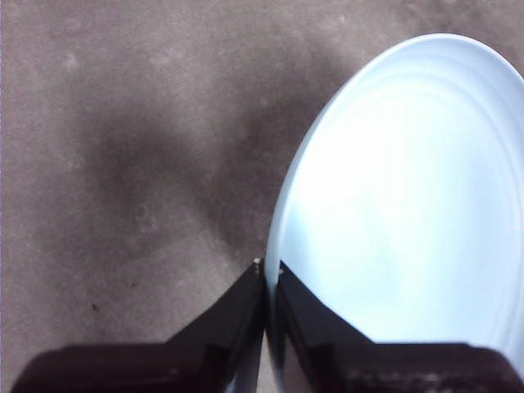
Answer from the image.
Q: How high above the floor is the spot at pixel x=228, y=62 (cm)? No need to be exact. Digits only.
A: 0
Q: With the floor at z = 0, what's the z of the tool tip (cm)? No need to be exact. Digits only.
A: 16
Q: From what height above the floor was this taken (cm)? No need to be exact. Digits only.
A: 29
